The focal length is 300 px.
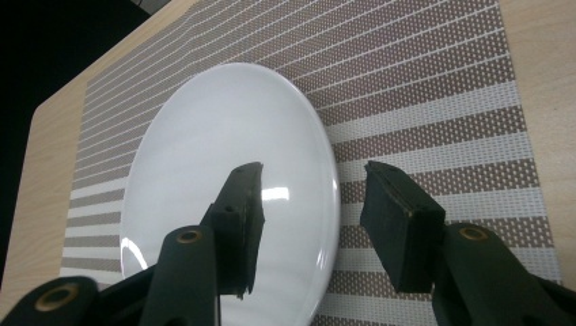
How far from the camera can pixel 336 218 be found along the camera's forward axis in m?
0.14

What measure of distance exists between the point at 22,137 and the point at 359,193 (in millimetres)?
1299

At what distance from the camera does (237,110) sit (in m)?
0.21

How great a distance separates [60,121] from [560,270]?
55.8 centimetres

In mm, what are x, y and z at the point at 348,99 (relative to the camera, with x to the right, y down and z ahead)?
(34, -36, 167)

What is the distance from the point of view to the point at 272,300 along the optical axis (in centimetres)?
16.4

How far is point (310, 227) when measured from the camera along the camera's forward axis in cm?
15.7

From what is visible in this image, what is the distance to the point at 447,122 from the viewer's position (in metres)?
0.14

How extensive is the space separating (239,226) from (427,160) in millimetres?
103

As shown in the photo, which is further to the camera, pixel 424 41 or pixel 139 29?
pixel 139 29

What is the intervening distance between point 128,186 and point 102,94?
18.0 cm

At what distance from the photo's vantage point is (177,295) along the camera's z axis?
0.05 meters

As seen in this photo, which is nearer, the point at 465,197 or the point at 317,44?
the point at 465,197

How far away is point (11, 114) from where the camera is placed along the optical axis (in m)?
0.99

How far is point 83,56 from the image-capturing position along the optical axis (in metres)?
1.15

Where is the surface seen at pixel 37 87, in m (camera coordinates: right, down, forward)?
(-0.892, -0.271, 1.041)

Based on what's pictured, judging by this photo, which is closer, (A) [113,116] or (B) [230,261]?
(B) [230,261]

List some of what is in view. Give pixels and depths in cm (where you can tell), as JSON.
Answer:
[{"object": "plate", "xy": [224, 169]}, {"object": "mat", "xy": [436, 129], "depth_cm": 13.8}]
